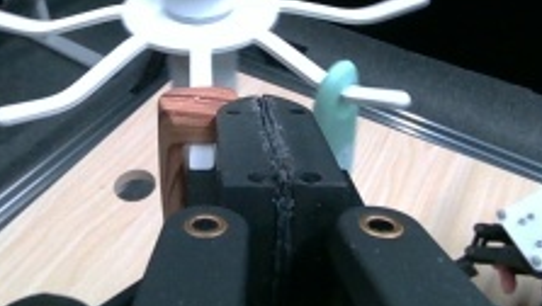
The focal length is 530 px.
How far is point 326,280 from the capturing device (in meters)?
0.087

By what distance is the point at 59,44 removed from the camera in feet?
6.199

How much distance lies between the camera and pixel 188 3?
0.394 feet

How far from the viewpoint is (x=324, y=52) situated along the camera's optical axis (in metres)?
1.891

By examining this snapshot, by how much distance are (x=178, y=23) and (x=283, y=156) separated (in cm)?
5.2

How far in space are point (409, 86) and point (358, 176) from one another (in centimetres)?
121.8

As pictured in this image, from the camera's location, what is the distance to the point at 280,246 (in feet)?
0.278

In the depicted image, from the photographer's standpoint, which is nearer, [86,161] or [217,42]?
[217,42]

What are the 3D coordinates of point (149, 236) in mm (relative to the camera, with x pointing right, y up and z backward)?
(-133, -91, -574)

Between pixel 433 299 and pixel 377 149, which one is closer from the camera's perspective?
pixel 433 299

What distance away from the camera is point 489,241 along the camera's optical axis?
49.6 cm

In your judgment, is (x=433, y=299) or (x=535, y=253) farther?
(x=535, y=253)

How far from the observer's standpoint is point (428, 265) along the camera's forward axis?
0.068 m

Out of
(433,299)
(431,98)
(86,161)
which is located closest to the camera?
(433,299)

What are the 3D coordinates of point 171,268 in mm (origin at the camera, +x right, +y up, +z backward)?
(-12, -14, -64)

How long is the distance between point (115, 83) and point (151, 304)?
184.3 cm

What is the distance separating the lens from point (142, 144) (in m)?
0.668

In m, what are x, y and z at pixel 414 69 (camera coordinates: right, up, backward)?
(0.486, 0.290, -1.847)

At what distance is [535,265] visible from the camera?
0.403 meters

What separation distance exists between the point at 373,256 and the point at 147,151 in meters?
0.614

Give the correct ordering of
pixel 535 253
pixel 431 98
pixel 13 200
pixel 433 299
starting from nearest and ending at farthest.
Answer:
pixel 433 299
pixel 535 253
pixel 13 200
pixel 431 98

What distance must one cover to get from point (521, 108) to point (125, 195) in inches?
58.12

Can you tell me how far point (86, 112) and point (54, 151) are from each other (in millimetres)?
189
